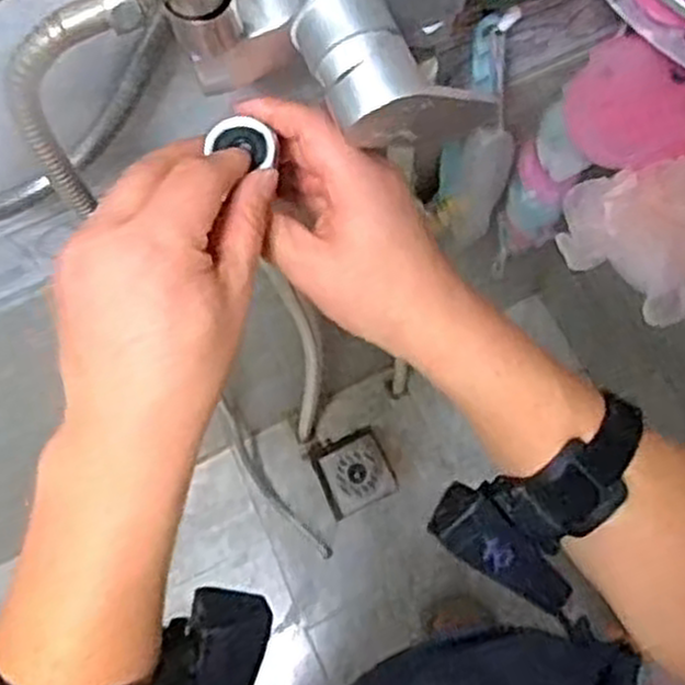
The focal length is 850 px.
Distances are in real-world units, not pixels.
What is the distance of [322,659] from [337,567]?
12.5 centimetres

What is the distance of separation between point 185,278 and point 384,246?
9.6 cm

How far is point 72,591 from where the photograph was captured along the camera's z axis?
0.32 m

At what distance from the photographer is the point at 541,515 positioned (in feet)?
1.37

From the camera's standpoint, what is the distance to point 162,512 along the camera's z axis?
33.4cm

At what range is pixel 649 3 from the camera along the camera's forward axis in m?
0.46

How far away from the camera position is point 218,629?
14.89 inches

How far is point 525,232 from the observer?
0.82m

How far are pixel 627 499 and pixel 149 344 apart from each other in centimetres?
22.9

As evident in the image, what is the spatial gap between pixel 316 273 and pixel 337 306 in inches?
0.71

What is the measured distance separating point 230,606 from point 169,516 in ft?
0.21

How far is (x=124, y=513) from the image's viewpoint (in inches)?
12.87

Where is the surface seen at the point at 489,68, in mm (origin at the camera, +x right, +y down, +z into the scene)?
(97, -181, 533)

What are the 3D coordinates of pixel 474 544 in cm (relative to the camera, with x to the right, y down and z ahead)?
(6.3, 9.1, 41.9)

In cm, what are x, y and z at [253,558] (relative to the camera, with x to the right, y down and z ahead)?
(-12.9, 31.2, 137.2)

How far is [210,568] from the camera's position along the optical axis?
1.36m

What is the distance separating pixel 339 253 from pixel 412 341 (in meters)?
0.05

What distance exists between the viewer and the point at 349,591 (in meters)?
1.37
